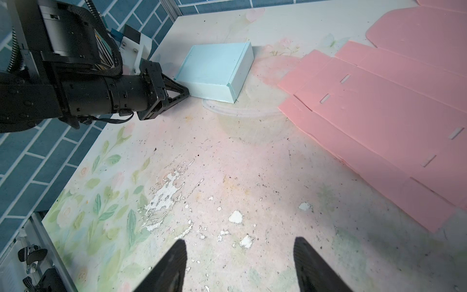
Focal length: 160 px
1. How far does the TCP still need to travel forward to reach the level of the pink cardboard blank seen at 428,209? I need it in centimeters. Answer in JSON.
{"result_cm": 7.3}
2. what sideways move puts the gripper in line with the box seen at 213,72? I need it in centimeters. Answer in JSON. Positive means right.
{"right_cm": -4.5}
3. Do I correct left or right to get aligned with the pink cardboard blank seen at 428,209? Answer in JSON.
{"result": "right"}
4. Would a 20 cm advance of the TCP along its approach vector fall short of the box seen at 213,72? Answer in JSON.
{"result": true}
